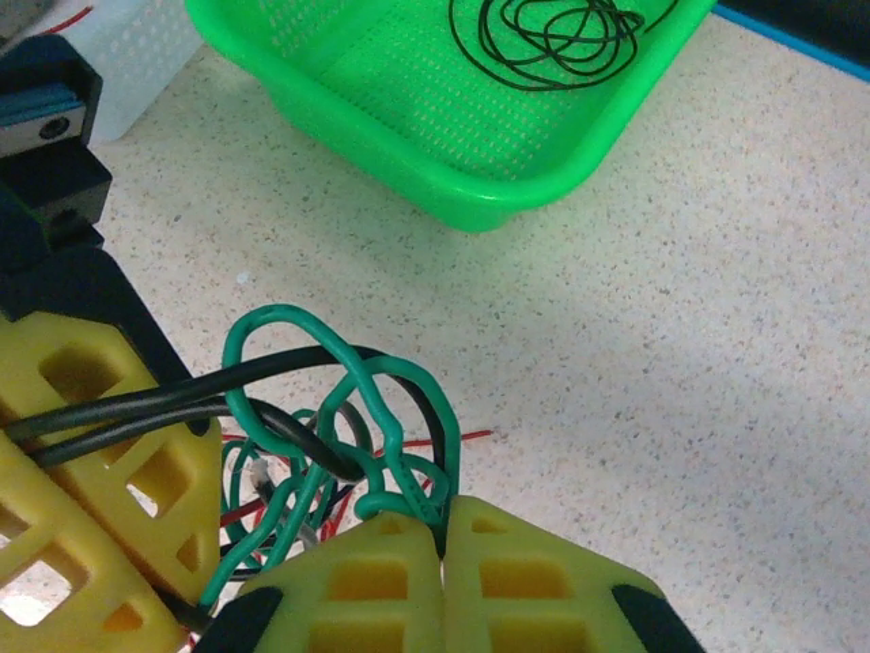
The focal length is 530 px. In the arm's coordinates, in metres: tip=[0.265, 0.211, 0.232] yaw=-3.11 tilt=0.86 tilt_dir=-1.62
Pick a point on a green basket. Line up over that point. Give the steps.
Green basket: pixel (373, 75)
Going straight down, the gripper lands at: (405, 545)
Offset right in the picture ≈ -0.032 m
Offset up in the picture ≈ 0.331 m
Picture right, in the arm's axes = (cos(yaw), sin(yaw)) = (cos(-3.11), sin(-3.11)) = (-1.000, -0.032)
Picture up, in the arm's axes = (-sin(yaw), cos(yaw)) = (0.032, -1.000)
Move = offset right × picture right + offset up × picture up = -0.032 × (-1.000, -0.032) + 0.331 × (0.032, -1.000) = (0.043, -0.330) m
Target = tip + move = (0.265, 0.211) + (0.043, -0.330) = (0.308, -0.119) m
Length of the move = √(0.043² + (-0.330)²) = 0.333 m
Lined up already (within 0.02 m)? 0.333 ≥ 0.02, so no
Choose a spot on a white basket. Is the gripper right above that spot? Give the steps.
White basket: pixel (137, 41)
Going straight down, the gripper lands at: (405, 545)
Offset right in the picture ≈ -0.170 m
Offset up in the picture ≈ 0.283 m
Picture right, in the arm's axes = (cos(yaw), sin(yaw)) = (cos(-3.11), sin(-3.11)) = (-1.000, -0.032)
Picture up, in the arm's axes = (-sin(yaw), cos(yaw)) = (0.032, -1.000)
Move = offset right × picture right + offset up × picture up = -0.170 × (-1.000, -0.032) + 0.283 × (0.032, -1.000) = (0.179, -0.278) m
Target = tip + move = (0.265, 0.211) + (0.179, -0.278) = (0.444, -0.067) m
Length of the move = √(0.179² + (-0.278)²) = 0.331 m
Lined up (within 0.02 m)? 0.331 ≥ 0.02, so no
